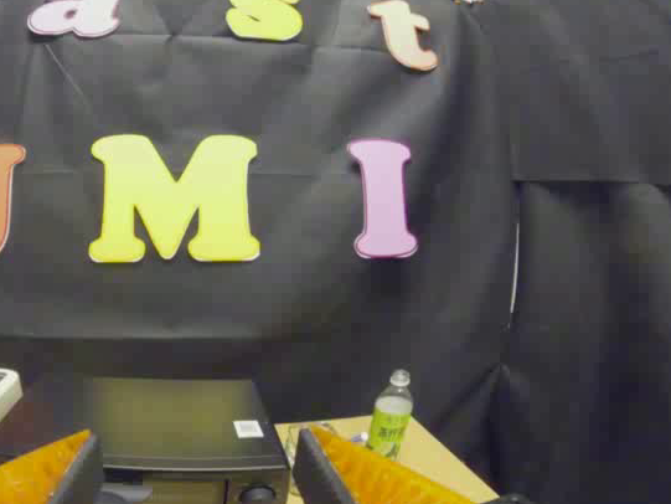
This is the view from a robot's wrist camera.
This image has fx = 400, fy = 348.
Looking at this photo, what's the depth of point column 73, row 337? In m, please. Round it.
Roughly 0.61 m.
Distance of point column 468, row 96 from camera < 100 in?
yep
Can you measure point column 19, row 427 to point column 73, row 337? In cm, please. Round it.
Looks like 38 cm.
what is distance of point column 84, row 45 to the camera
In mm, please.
It's roughly 664 mm from the lens.
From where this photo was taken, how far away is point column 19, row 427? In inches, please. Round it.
I'd say 11 in.
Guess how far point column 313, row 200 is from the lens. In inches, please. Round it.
Around 34 in.
